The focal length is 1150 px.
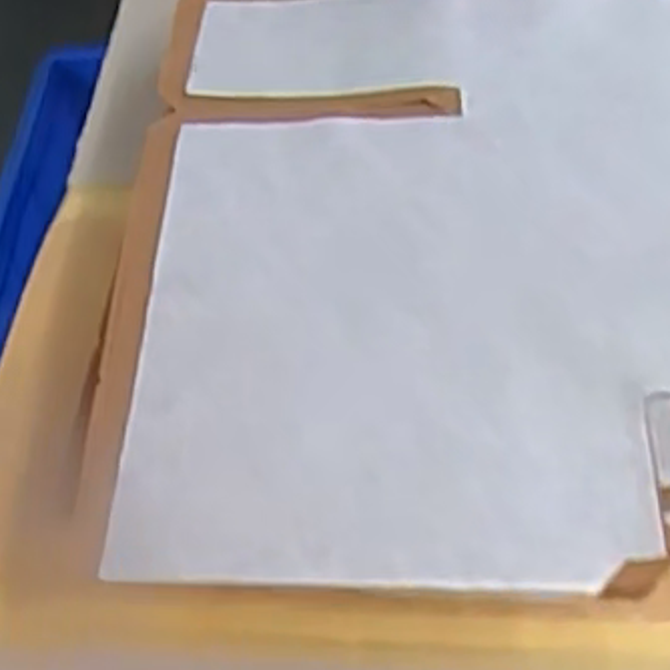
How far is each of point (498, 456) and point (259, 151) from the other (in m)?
0.134

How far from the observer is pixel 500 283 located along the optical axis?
0.315 m

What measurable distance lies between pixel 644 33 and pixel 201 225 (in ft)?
0.525

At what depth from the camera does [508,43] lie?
14.98 inches

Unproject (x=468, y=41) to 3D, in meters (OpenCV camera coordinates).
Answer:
(0.044, -0.098, 0.386)

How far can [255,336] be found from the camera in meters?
0.314

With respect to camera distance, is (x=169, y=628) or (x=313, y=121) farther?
(x=313, y=121)

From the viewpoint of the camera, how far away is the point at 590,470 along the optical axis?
0.273m

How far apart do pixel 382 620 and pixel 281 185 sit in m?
0.132

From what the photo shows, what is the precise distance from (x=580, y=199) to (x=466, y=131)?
0.151 ft

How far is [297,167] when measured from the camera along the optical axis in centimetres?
35.3

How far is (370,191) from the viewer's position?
345 mm

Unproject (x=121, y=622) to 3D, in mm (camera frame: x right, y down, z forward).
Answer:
(-56, 76, 301)

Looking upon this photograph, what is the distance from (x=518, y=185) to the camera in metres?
0.334

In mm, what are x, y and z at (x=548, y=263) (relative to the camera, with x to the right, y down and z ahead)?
(58, -20, 318)

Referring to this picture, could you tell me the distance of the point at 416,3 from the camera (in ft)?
1.324

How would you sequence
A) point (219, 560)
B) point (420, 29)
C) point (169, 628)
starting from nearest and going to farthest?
point (219, 560) < point (169, 628) < point (420, 29)

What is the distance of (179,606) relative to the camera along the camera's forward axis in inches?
11.98

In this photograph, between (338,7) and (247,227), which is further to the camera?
(338,7)

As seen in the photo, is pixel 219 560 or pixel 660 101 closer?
pixel 219 560

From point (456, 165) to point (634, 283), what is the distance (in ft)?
0.216

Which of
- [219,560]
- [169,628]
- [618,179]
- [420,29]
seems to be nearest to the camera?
[219,560]

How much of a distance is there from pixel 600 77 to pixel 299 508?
0.174 metres
